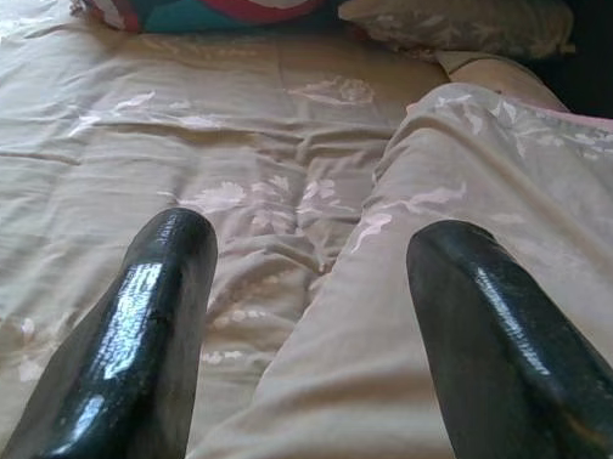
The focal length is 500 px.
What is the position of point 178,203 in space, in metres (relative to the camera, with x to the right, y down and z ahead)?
(-0.147, -0.029, 0.551)

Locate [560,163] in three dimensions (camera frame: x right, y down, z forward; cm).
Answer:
(26.0, -6.8, 51.4)

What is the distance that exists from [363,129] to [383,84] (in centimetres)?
15.0

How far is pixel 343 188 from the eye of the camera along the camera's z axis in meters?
0.62

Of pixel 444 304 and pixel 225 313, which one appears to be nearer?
pixel 444 304

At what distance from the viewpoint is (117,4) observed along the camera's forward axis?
0.76m

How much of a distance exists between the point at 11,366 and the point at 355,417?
276 mm

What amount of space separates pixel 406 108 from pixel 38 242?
0.55m

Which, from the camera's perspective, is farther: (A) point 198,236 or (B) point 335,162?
(B) point 335,162

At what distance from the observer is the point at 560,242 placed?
1.409 feet

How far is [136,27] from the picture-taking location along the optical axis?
31.12 inches

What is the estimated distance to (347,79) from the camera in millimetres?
804

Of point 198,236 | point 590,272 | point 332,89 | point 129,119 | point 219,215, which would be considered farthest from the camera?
point 332,89

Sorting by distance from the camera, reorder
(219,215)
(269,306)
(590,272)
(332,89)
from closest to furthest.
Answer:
(590,272), (269,306), (219,215), (332,89)

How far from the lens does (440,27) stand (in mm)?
826

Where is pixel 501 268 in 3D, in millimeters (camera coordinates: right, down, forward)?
(31, 6, 80)

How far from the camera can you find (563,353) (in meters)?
0.07

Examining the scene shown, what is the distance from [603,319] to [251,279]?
29.2cm

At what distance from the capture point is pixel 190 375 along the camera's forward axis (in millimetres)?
77

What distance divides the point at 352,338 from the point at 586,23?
78.9 cm

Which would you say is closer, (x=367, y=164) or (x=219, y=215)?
(x=219, y=215)

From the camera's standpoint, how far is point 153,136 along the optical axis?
62.9 centimetres

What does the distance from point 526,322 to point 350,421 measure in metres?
0.23
